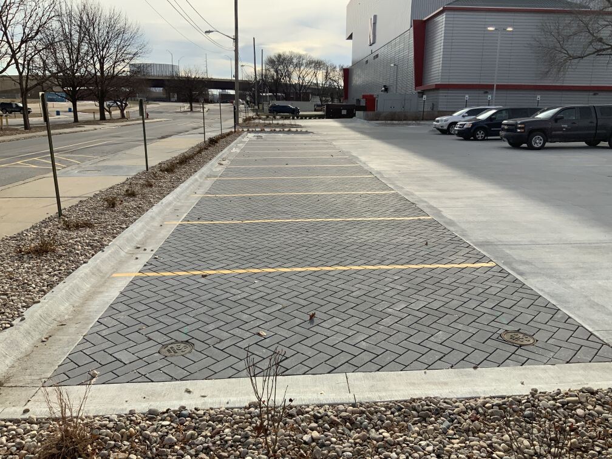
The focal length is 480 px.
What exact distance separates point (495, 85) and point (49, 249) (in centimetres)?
4723

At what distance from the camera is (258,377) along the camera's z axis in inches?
140

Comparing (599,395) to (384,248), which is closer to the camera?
(599,395)

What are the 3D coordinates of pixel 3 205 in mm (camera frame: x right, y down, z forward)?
(-5905, -468, 9273)

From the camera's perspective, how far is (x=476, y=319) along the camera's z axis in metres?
4.46

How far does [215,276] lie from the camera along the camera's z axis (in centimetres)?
562

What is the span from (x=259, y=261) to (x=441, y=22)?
49.7 metres

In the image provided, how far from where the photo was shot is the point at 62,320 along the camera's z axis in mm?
4484

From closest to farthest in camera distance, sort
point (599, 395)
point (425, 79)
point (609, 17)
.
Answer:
point (599, 395) < point (609, 17) < point (425, 79)

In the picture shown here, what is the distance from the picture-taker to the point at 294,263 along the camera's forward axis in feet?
19.9

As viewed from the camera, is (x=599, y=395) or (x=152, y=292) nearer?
(x=599, y=395)

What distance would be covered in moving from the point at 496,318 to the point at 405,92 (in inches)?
2376

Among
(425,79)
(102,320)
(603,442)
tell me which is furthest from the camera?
(425,79)

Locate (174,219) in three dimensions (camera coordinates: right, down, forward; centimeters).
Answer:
(-235, -18, 851)

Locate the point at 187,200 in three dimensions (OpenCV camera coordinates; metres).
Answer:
(-2.53, -0.62, 10.20)

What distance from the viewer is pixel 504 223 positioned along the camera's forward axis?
7.93m

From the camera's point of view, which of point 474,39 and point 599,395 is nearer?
point 599,395

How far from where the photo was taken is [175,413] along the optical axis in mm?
3049

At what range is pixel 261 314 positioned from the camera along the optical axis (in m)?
4.57

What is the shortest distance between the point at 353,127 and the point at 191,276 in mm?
37648

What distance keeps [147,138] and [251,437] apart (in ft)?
94.4

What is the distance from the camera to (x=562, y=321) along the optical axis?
440 cm

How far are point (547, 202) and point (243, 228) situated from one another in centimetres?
610
